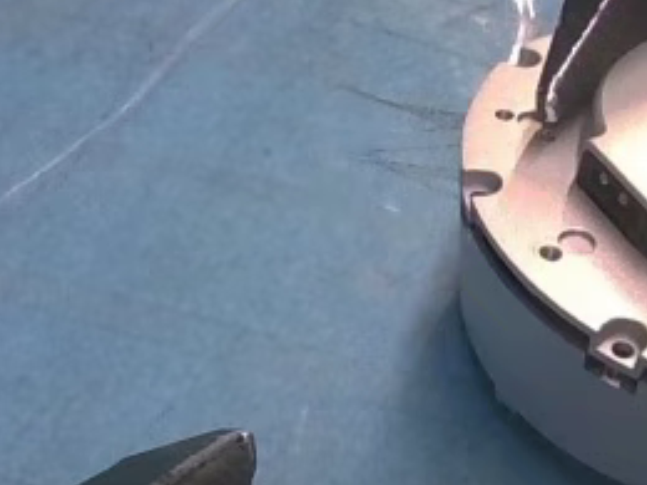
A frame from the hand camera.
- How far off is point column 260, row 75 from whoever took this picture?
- 22.9 centimetres
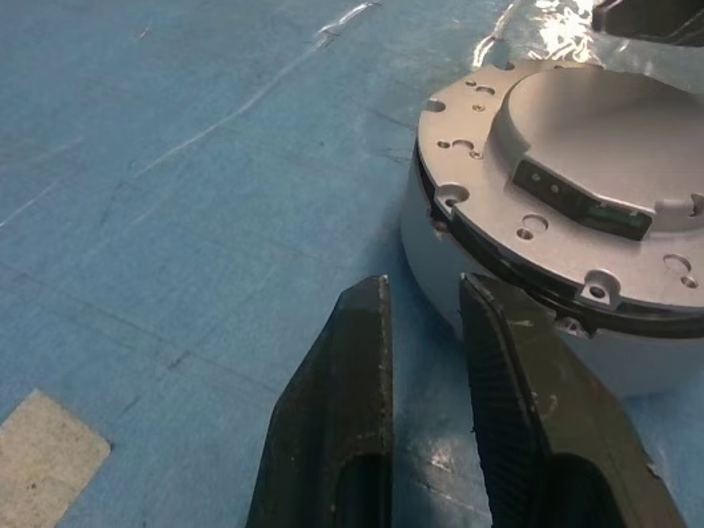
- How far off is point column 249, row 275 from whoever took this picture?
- 14.3 centimetres
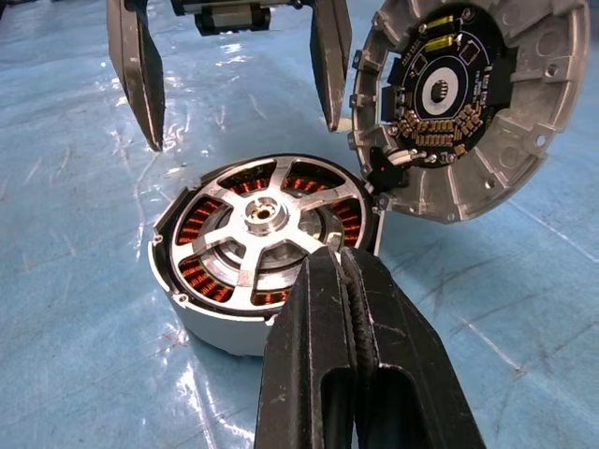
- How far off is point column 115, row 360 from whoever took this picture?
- 14.0 centimetres
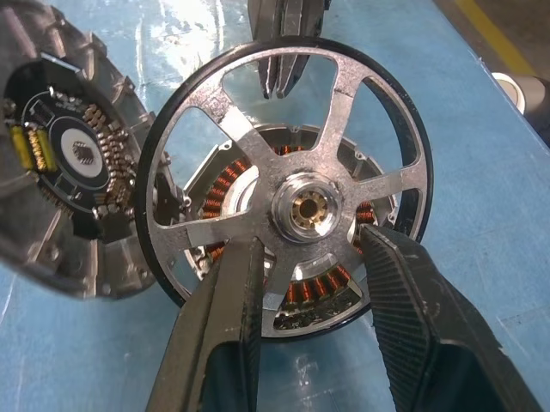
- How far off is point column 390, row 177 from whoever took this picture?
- 10.2 centimetres
